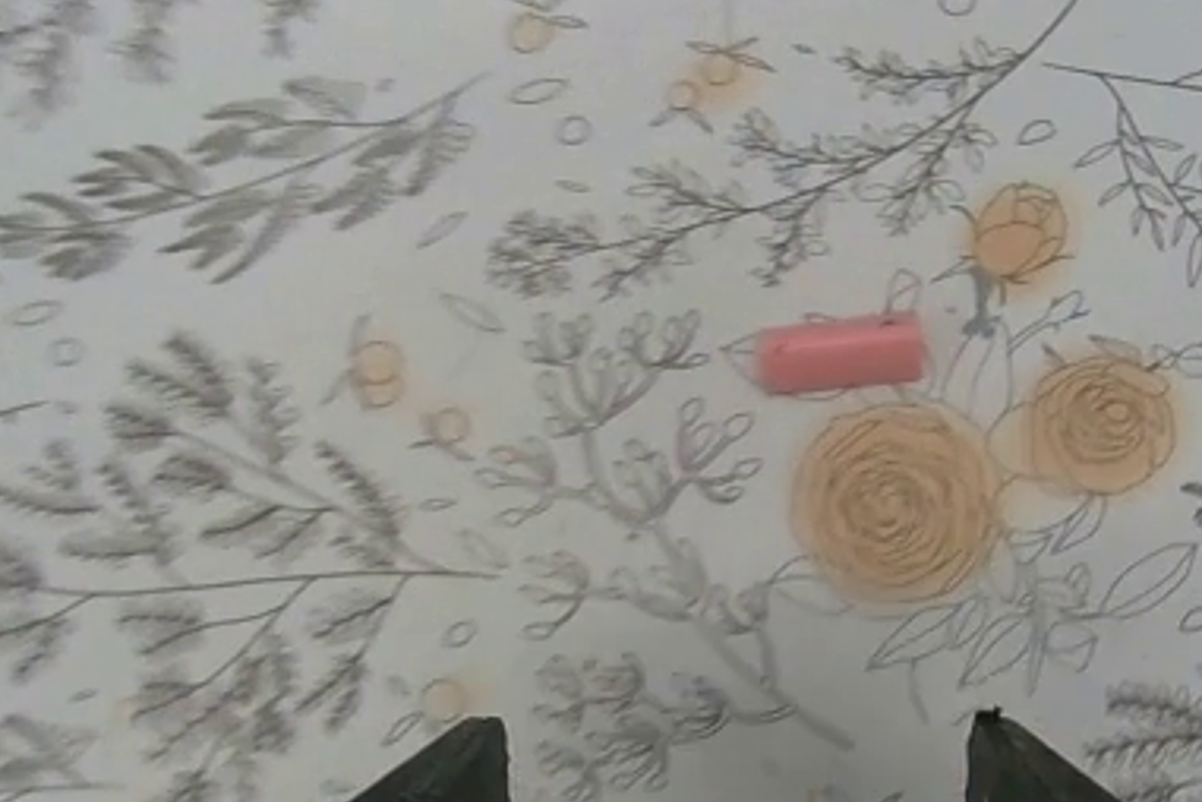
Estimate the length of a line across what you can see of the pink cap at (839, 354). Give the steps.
Real size ≈ 3.3 cm
Endpoints: (754, 362), (927, 346)
Size in pixels = √((927 − 754)² + (362 − 346)²) = 174 px
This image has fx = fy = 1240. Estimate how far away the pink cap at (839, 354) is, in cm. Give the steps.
Distance = focal length × real size / size in pixels = 1240 × 3.3 / 174 = 23.5 cm
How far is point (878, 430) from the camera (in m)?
0.237
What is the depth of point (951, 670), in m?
0.234
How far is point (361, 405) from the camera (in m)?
0.250
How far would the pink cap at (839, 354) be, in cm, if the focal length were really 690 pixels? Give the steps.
Distance = focal length × real size / size in pixels = 690 × 3.3 / 174 = 13.1 cm
